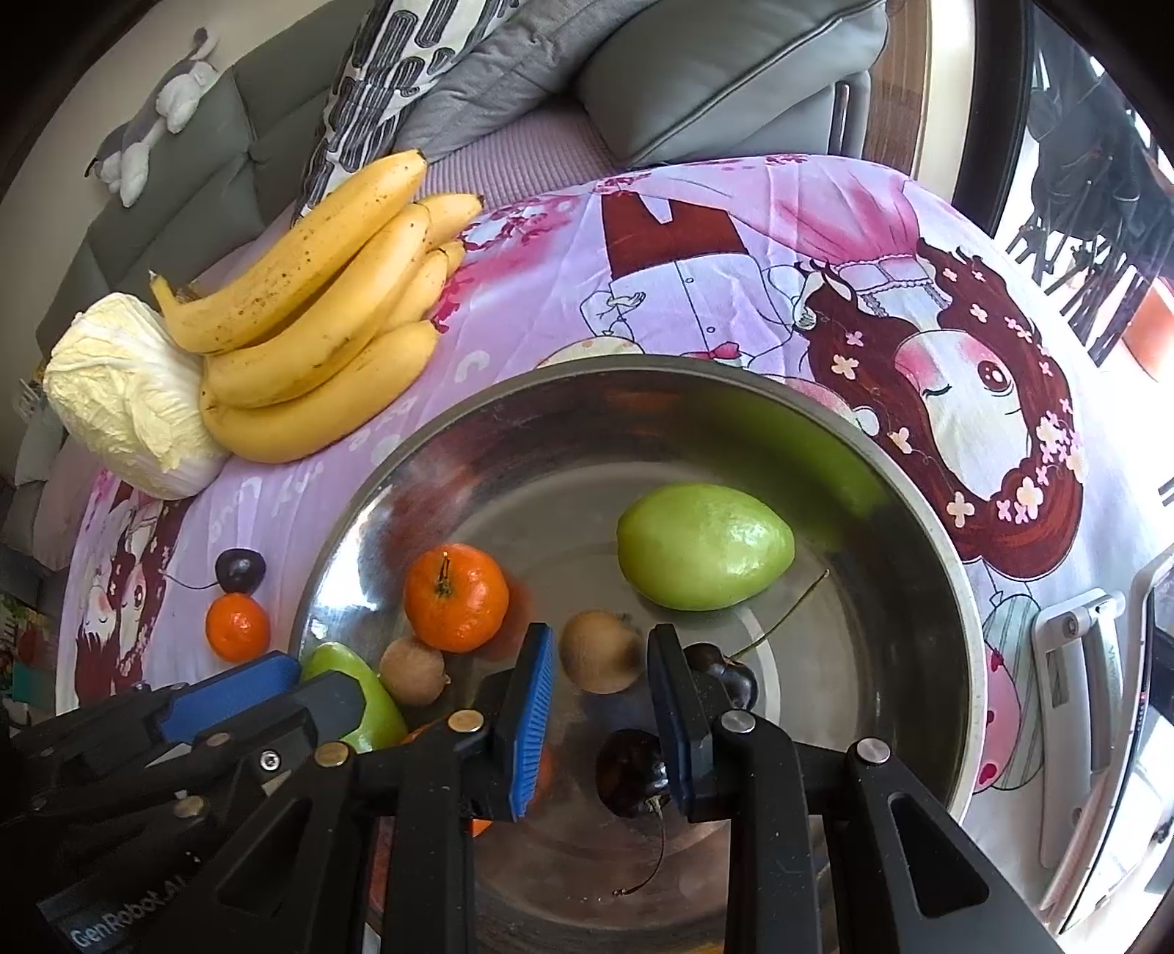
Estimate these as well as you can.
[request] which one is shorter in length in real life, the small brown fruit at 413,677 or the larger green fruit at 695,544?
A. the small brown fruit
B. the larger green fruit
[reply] A.
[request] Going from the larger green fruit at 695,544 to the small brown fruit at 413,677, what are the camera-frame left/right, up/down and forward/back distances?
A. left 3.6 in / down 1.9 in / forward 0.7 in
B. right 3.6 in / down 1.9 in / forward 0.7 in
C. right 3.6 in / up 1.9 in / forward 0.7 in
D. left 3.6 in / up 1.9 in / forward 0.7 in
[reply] A.
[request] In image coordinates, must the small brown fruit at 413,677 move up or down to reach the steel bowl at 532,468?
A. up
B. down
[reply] A.
